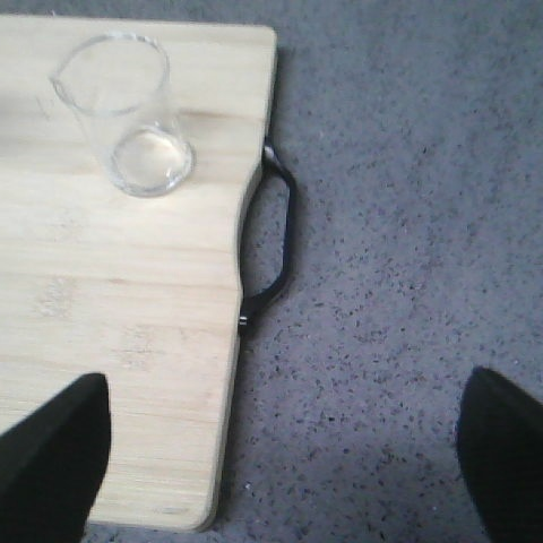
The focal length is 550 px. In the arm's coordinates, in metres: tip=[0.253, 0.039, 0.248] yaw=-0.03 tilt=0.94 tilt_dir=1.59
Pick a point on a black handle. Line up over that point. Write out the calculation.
Black handle: at (273, 169)
Going straight down, the gripper lands at: (322, 512)
Offset right in the image ~ -0.016 m
Offset up in the image ~ 0.170 m
Image right, in the arm's axes = (cos(yaw), sin(yaw)) = (cos(-0.03), sin(-0.03)) = (1.000, -0.030)
Image up, in the arm's axes = (-sin(yaw), cos(yaw)) = (0.030, 1.000)
Move = offset right * image right + offset up * image up = -0.016 * (1.000, -0.030) + 0.170 * (0.030, 1.000) = (-0.011, 0.170) m
Target = tip + move = (0.253, 0.039) + (-0.011, 0.170) = (0.242, 0.209) m
Length of the move = sqrt((-0.011)**2 + 0.170**2) = 0.170 m
Already lined up (within 0.02 m)? 0.170 >= 0.02, so no
